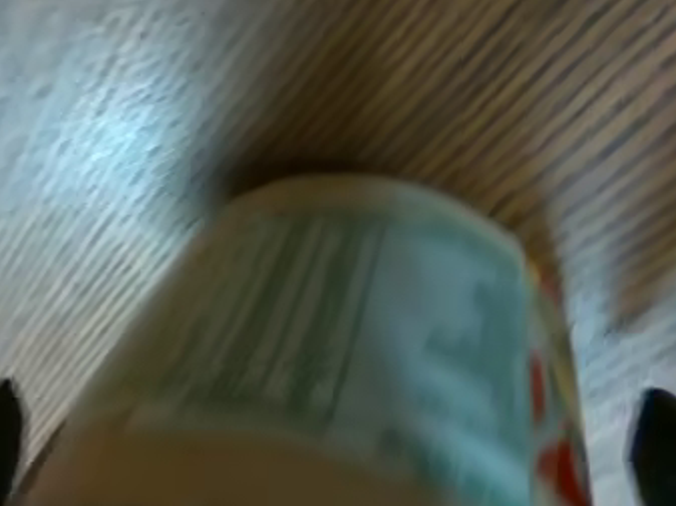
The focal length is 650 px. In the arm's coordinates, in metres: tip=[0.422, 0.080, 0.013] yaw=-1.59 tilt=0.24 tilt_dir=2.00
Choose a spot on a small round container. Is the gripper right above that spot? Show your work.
Small round container: pixel (354, 344)
Spot straight below the gripper: (357, 306)
Error right in the image ≈ 0.005 m
Error up in the image ≈ 0.027 m, after correcting for the viewing angle (in raw pixels, the point is below the landing spot)
Image right, in the arm's axes = (cos(yaw), sin(yaw)) = (cos(-1.59), sin(-1.59)) = (-0.019, -1.000)
Image up, in the arm's axes = (-sin(yaw), cos(yaw)) = (1.000, -0.019)
Move = error right × image right + error up × image up = 0.005 × (-0.019, -1.000) + 0.027 × (1.000, -0.019) = (0.027, -0.006) m
New position = tip + move = (0.422, 0.080) + (0.027, -0.006) = (0.449, 0.074) m
Distance to move = √(0.027² + (-0.006)²) = 0.028 m
Lined up (within 0.02 m)? 0.028 ≥ 0.02, so no
